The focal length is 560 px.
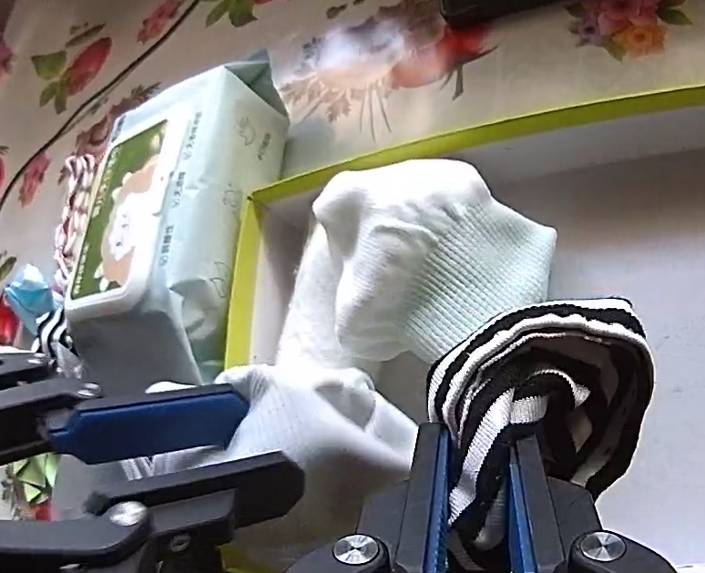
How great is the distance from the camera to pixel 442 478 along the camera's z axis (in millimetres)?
99

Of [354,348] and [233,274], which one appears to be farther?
[233,274]

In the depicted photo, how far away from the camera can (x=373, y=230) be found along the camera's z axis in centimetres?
17.3

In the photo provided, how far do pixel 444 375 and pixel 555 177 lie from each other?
4.50 inches

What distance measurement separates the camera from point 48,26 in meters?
0.512

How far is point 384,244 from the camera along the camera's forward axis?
0.169 metres

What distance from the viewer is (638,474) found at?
0.498 feet

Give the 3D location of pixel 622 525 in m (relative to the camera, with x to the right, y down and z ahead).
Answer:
(0.082, 0.076, 0.149)

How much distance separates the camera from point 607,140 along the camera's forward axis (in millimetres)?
178

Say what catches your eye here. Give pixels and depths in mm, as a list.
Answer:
- striped sock [545,386]: 108 mm
- white socks [416,258]: 167 mm

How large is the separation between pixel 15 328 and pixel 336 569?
423mm

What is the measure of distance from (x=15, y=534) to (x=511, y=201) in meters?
0.191

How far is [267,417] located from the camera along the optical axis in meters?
0.157

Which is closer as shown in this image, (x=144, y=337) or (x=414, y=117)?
(x=144, y=337)

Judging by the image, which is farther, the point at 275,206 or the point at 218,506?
the point at 275,206

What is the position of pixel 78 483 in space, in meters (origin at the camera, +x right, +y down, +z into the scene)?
(-0.119, 0.080, 0.206)

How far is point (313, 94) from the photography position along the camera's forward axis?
29.0 cm
